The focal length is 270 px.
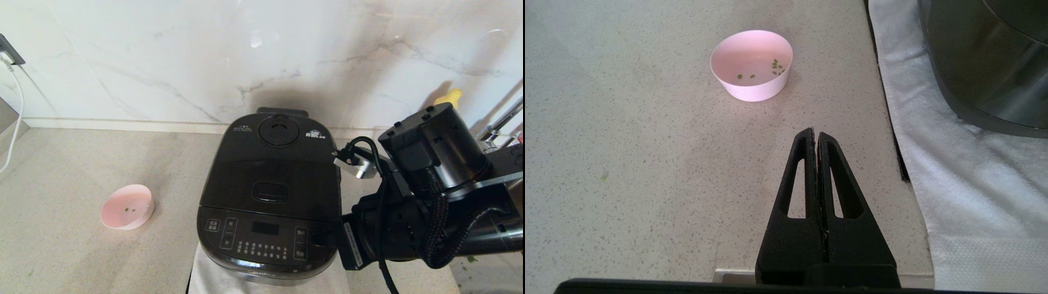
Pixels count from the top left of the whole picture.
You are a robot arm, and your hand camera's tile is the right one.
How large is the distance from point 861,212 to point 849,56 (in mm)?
391

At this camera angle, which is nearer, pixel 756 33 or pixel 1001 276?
pixel 1001 276

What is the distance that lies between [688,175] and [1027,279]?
0.37 metres

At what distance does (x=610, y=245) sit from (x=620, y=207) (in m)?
0.04

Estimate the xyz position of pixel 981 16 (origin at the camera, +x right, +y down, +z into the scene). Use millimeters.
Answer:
(171, -119, 233)

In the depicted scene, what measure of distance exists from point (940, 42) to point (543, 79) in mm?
559

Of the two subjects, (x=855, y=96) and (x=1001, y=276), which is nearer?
(x=1001, y=276)

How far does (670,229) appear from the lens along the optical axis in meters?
0.29

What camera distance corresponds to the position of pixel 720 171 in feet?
1.07

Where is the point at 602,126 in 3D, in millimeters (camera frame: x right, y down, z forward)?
(-252, -34, 366)

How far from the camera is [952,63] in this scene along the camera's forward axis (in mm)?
273

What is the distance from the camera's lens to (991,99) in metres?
0.27

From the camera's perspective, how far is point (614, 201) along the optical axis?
311 millimetres

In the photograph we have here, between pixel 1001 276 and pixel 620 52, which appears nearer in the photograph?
pixel 1001 276

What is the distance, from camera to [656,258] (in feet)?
0.91

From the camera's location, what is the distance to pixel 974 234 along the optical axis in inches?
10.89

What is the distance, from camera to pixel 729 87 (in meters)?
0.35

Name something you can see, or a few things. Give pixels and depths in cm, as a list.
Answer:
- cooker (982,61): 25.1 cm
- bowl (751,65): 41.4 cm
